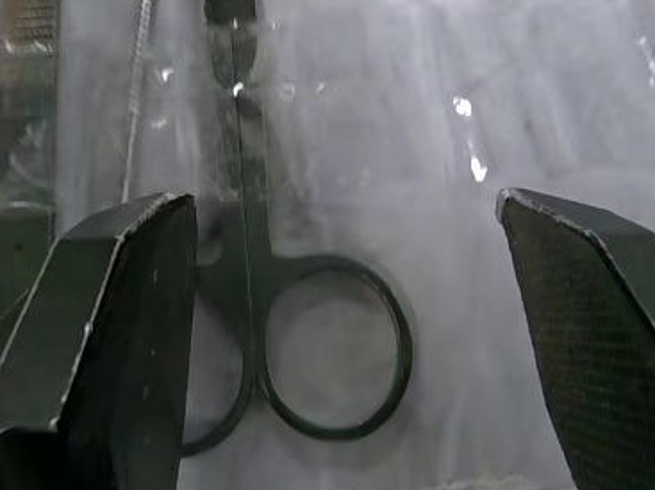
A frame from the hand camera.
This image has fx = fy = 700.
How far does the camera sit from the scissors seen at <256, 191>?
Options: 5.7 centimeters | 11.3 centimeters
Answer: 11.3 centimeters
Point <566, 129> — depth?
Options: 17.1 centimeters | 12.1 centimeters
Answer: 12.1 centimeters
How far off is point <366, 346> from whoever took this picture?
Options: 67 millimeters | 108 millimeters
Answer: 108 millimeters
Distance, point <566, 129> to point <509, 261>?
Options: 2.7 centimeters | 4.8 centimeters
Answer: 2.7 centimeters
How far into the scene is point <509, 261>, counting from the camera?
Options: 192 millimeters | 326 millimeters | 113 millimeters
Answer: 113 millimeters
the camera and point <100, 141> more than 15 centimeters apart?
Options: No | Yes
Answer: No
